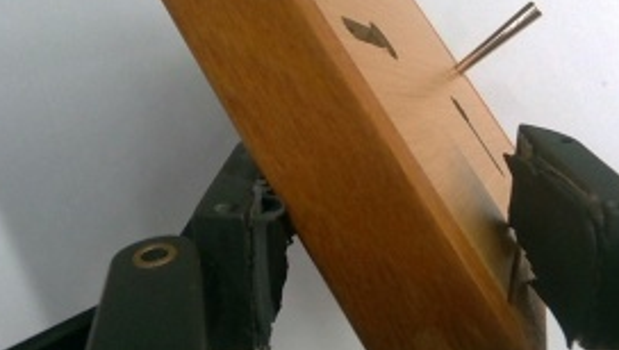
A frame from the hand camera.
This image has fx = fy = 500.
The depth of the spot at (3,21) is 0.168 m.
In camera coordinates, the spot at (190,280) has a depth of 0.065 m.
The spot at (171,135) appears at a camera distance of 0.176 m.
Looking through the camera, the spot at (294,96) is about 0.072 m away.
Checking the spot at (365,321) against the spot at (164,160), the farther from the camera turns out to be the spot at (164,160).
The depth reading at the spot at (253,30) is 0.073 m.
